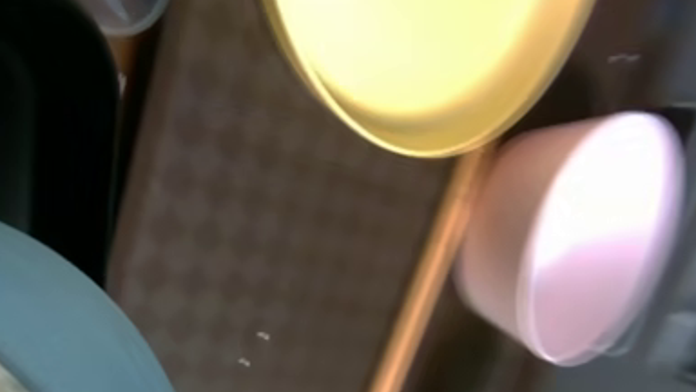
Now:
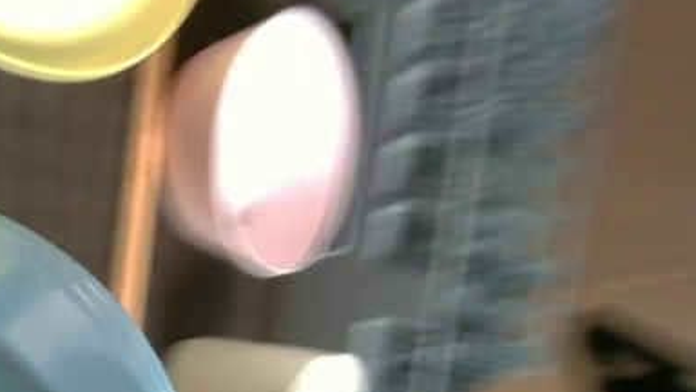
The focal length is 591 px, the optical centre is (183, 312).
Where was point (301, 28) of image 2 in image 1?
[646, 123]
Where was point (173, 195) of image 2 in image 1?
[462, 264]
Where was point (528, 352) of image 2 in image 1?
out of view
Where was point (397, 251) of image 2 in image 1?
out of view
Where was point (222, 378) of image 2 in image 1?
out of view
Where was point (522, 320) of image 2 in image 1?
out of view
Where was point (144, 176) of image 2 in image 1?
[442, 243]
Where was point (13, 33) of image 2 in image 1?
[373, 109]
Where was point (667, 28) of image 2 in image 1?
out of view
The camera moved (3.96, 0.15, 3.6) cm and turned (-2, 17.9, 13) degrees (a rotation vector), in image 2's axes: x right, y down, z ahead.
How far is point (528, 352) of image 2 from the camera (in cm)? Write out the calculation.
Same point in image 1: out of view, so can't triangulate
Estimated depth ~ 72.5 cm
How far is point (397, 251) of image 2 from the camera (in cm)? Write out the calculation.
Same point in image 1: out of view, so can't triangulate
Estimated depth ~ 35.7 cm
